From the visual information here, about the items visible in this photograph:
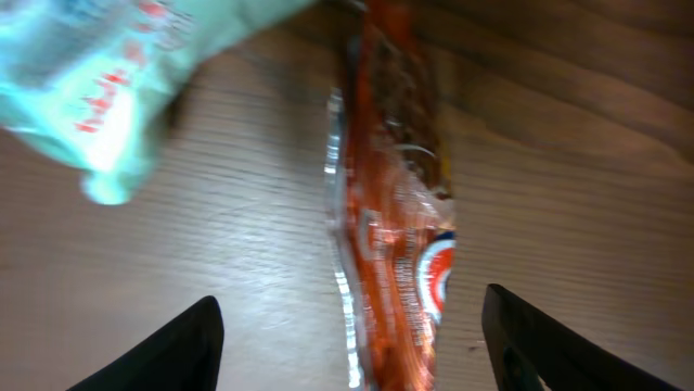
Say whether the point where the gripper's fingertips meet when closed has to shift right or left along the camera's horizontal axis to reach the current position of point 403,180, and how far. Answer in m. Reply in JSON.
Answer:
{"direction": "right", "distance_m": 0.019}

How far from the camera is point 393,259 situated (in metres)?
0.116

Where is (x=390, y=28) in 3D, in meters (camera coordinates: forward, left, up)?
(0.121, -0.016, 0.057)

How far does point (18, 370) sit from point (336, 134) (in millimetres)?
195

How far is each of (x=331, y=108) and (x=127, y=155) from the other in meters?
0.071

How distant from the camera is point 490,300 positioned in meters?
0.091

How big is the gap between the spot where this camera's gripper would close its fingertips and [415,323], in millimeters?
37

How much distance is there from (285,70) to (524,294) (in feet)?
0.490

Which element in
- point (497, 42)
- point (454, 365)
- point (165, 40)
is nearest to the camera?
point (165, 40)

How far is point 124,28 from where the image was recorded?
9.3 centimetres

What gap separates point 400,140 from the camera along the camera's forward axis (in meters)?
0.109

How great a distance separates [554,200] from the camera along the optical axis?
153 millimetres

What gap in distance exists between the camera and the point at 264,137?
5.49 inches

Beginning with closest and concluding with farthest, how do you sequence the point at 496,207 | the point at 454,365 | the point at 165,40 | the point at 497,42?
the point at 165,40, the point at 497,42, the point at 496,207, the point at 454,365

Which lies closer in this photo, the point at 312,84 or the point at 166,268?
the point at 312,84

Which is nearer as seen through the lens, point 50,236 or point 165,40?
point 165,40

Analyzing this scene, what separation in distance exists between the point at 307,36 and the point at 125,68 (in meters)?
0.062

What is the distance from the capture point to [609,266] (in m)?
0.165

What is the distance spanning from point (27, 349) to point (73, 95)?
0.145m

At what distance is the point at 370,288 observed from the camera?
0.120 meters

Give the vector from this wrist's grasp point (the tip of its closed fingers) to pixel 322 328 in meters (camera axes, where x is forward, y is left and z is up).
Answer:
(0.076, 0.010, -0.030)

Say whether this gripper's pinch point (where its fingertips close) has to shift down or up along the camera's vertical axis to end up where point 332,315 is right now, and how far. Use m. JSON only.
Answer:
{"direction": "down", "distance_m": 0.023}

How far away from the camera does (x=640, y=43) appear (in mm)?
133

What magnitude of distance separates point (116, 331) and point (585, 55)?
236mm

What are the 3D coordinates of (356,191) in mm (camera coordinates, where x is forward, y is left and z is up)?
(114, -4, 1)

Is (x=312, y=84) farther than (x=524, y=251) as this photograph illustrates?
No

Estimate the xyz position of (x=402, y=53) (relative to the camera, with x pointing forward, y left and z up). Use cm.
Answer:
(12.0, -2.0, 4.8)
